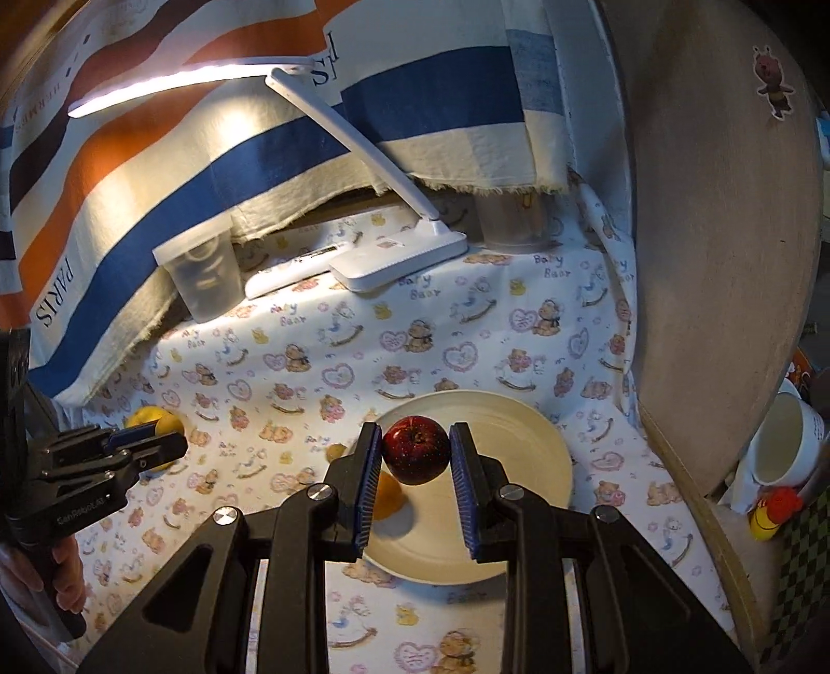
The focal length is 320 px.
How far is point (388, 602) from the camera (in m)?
0.176
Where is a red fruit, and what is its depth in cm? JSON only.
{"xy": [416, 445], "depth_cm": 11.2}
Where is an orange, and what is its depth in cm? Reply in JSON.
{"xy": [390, 499], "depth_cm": 21.9}
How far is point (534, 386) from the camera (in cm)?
31.1
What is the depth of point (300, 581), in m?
0.049
